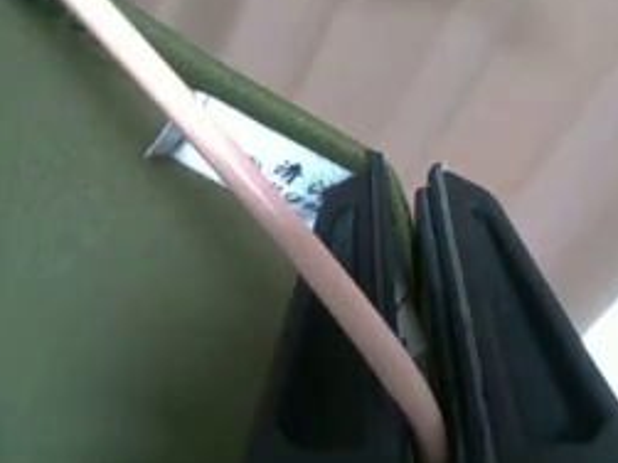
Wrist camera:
the point at column 550, row 230 depth:
1.004 m.
the point at column 368, row 16 distance from lens:
0.884 m.
the point at column 323, row 52 depth estimate:
0.910 m.
the point at column 409, row 23 camera depth:
0.899 m.
camera-to-point at column 294, row 60 distance:
0.910 m.
the point at column 567, row 136 distance from viewpoint:
0.924 m.
sensor-to-point at column 611, row 257 distance:
1.012 m.
